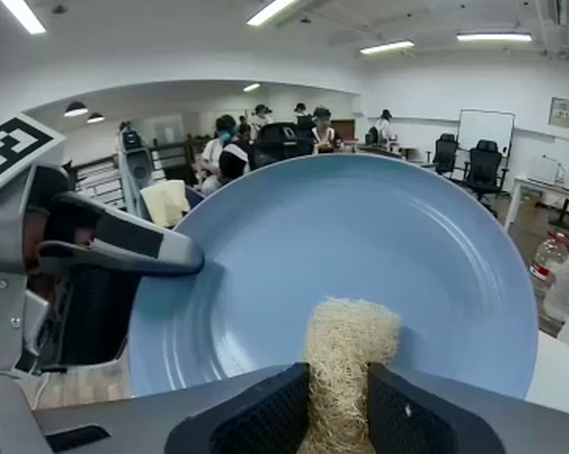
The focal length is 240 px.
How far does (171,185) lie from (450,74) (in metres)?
5.958

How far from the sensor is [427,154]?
4619 millimetres

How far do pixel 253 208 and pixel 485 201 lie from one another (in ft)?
14.339

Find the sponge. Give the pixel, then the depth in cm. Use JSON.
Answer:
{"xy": [344, 362], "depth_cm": 9.4}

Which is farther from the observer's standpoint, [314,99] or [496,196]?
[314,99]

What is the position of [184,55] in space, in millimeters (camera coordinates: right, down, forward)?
(-1916, -3081, 3855)

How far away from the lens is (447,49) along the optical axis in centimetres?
384.1

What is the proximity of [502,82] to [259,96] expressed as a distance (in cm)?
542.4

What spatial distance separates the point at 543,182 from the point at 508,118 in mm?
3059

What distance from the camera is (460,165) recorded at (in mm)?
4295

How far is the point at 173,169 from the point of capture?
5256 millimetres

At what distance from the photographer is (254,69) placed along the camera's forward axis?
4.599m

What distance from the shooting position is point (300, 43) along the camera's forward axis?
481.5 centimetres

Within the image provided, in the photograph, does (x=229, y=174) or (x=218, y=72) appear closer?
(x=229, y=174)

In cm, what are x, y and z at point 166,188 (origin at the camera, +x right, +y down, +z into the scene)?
(-64.0, -21.2, 127.6)

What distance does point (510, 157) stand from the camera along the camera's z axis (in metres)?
3.400

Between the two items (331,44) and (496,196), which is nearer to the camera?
(496,196)

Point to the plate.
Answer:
[342, 245]

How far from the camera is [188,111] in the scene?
4949 millimetres
